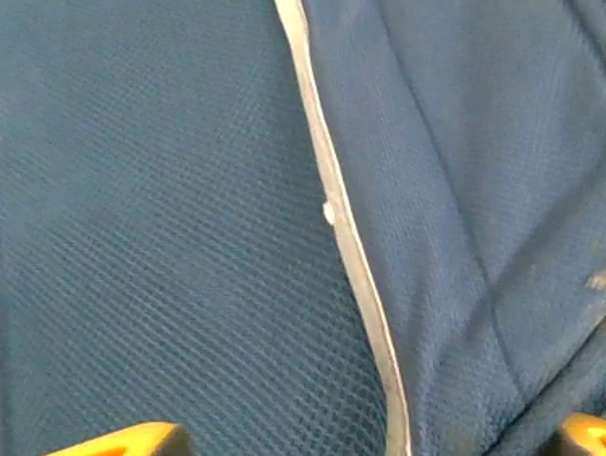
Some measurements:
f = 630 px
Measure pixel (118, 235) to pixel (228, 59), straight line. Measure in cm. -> 5.5
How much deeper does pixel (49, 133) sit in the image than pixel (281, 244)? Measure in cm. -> 3.8
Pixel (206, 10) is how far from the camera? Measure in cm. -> 17.9
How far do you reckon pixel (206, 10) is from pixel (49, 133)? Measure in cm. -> 5.7
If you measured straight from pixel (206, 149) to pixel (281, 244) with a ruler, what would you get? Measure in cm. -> 3.5
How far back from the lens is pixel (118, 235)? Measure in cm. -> 16.5
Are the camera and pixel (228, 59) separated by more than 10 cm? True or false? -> True
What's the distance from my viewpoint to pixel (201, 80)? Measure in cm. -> 17.2
